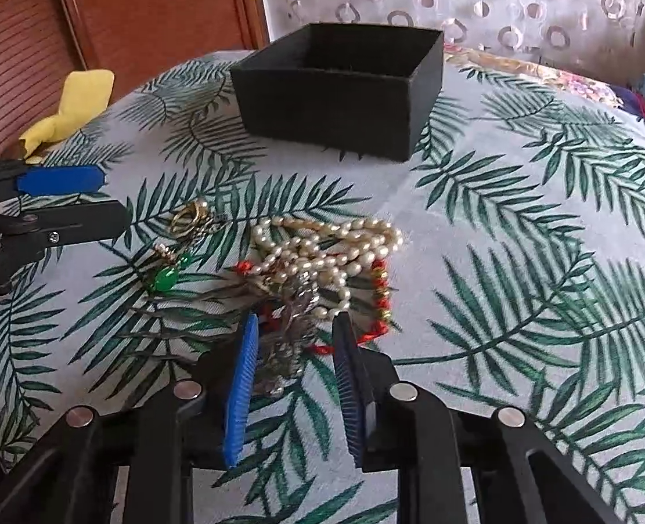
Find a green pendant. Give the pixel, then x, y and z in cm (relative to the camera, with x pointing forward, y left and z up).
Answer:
[166,279], at (16.5, 7.7, -1.0)

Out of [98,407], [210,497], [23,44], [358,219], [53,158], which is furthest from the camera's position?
[23,44]

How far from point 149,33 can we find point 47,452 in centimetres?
114.9

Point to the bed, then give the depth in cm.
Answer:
[558, 250], 15.8 cm

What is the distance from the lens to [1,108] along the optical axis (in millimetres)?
522

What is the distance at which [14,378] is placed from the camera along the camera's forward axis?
5.26 inches

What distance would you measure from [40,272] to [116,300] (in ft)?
0.272

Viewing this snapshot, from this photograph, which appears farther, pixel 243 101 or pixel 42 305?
pixel 243 101

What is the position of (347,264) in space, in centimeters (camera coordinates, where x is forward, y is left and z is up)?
(16.1, -1.1, -0.1)

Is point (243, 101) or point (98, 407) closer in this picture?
point (98, 407)

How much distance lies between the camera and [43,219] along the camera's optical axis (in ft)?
0.376

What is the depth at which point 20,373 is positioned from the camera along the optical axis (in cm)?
13.6

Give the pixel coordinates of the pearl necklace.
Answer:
[326, 244]

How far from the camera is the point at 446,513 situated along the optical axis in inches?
1.89

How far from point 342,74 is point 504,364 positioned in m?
0.170

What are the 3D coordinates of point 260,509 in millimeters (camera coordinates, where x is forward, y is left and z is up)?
(101, 19, -87)

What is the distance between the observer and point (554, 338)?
0.424ft

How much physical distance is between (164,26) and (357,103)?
104.3cm

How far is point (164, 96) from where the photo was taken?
0.347 meters

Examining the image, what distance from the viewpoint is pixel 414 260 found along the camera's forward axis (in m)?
0.165
